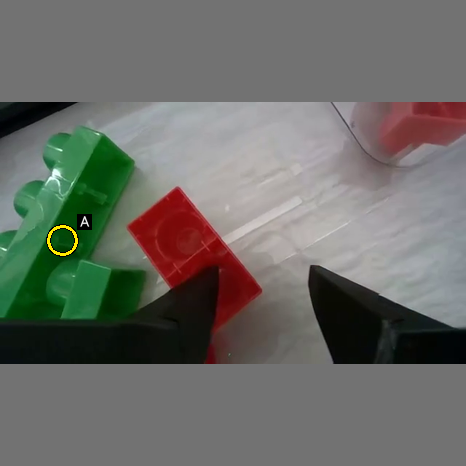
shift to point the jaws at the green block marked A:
left: 10.3 centimetres, then up: 0.9 centimetres
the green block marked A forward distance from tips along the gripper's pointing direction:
2.1 centimetres
